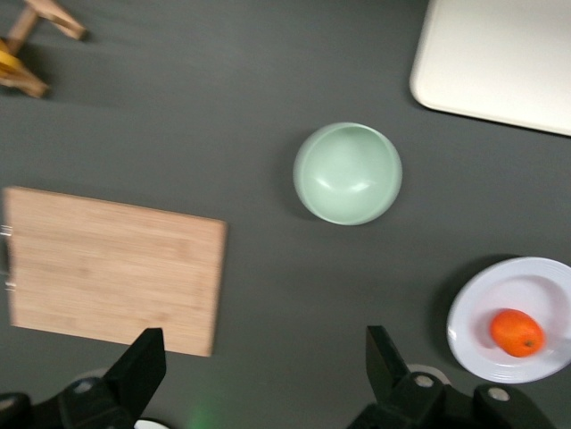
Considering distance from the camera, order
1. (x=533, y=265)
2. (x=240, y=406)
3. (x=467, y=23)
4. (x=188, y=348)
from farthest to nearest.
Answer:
(x=240, y=406) → (x=188, y=348) → (x=533, y=265) → (x=467, y=23)

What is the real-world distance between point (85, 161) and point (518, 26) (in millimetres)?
636

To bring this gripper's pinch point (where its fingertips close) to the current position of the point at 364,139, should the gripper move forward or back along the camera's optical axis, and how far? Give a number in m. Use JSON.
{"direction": "forward", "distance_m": 0.308}

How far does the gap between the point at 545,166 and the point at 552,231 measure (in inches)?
4.08

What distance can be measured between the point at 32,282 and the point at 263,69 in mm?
498

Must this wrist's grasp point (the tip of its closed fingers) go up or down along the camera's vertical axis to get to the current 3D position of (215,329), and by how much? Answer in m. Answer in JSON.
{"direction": "down", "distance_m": 0.124}

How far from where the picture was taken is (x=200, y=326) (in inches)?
22.35

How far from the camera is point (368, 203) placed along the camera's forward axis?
0.484 metres

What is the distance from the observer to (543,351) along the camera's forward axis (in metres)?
0.561

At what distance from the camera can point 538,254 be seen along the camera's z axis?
535mm

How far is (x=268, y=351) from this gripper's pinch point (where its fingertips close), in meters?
0.457

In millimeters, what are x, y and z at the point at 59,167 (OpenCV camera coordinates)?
(-346, -77, 519)

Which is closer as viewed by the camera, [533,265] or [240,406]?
[533,265]

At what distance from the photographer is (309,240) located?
0.539 m

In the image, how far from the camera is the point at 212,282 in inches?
21.50

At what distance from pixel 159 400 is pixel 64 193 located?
0.396 m

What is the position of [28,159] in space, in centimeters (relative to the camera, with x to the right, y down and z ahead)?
(-39.1, -8.8, 51.7)

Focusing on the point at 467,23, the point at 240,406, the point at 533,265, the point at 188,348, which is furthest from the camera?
the point at 240,406

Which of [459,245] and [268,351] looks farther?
[268,351]

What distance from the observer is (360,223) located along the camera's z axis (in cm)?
53.0

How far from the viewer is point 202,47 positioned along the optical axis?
1.551 feet

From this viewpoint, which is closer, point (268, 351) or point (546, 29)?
point (546, 29)

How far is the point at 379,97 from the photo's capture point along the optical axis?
484 millimetres

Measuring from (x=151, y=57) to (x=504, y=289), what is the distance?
63.2 centimetres

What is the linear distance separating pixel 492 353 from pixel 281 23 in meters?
0.606

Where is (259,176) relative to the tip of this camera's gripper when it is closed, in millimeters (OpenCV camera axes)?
(-33, -124, 351)

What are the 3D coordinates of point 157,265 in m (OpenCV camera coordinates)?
(-0.205, 0.074, 0.540)
